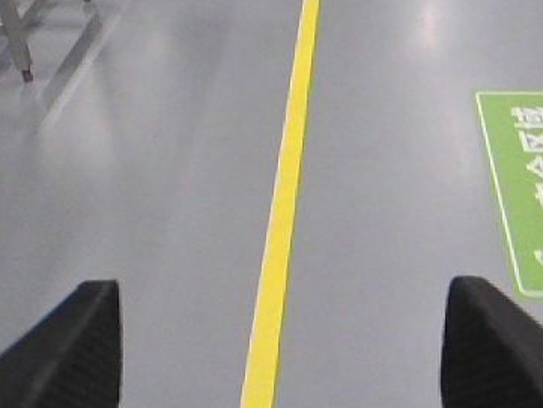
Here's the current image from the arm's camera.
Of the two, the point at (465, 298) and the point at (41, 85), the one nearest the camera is the point at (465, 298).
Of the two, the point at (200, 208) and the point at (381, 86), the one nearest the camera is the point at (200, 208).
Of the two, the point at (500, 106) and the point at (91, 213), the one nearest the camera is the point at (91, 213).
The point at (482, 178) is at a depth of 5.9 feet.
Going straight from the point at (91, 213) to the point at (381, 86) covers 3.0 feet.
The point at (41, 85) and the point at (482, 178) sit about 4.3 feet from each other.
